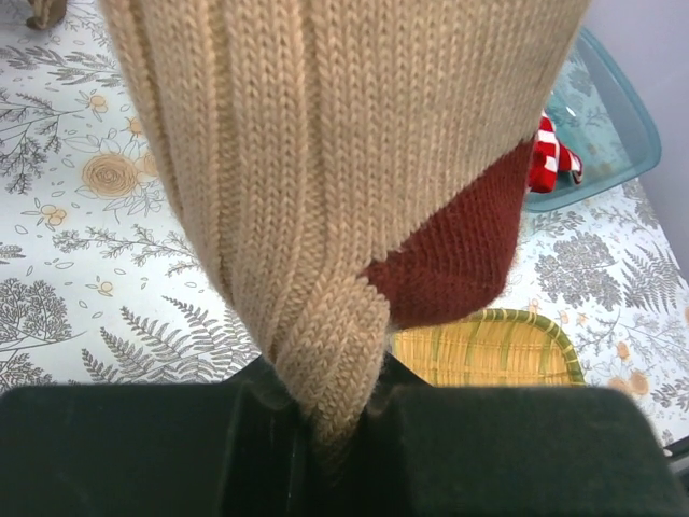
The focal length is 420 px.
which is deeper the surface at 539,171 or the surface at 475,252

The surface at 539,171.

Is the surface at 87,138 in excess of 11 in from the lens? Yes or no?

Yes.

The surface at 270,409 or the surface at 650,275: which one is farther away from the camera?

The surface at 650,275.

distance camera the surface at 556,349
I need it in inches.

~16.4 in.

